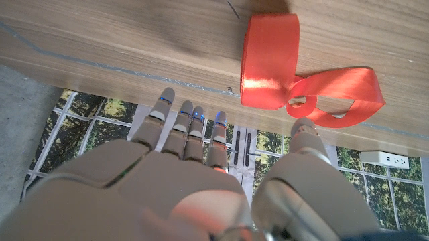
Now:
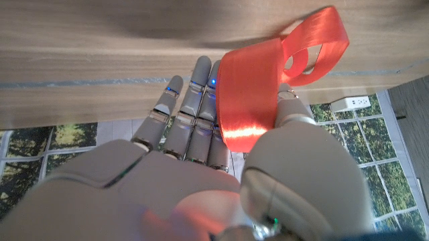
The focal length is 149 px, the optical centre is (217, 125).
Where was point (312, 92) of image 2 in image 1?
[342, 135]
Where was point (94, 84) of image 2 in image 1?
[148, 77]
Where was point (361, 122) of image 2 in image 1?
[393, 183]
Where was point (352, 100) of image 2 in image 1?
[387, 155]
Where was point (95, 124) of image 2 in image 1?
[136, 105]
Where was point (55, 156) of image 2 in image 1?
[100, 122]
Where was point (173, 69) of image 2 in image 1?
[213, 82]
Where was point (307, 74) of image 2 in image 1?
[337, 118]
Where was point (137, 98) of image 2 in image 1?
[175, 95]
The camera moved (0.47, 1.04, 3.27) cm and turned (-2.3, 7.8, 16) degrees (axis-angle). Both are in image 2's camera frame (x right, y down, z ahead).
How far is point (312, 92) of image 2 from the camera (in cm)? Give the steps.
Same point in image 1: (342, 135)
Lens distortion: small
Without the rotation = (342, 135) rotated by (2.3, -7.8, -16) degrees = (309, 99)
Parallax in y = 99 - 92 = 7 px, too small to triangulate
Estimated depth ≈ 53.1 cm
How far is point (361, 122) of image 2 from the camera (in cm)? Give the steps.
Same point in image 1: (393, 183)
Lens distortion: small, but non-square pixels can throw off triangulation
Estimated depth ≈ 74.1 cm
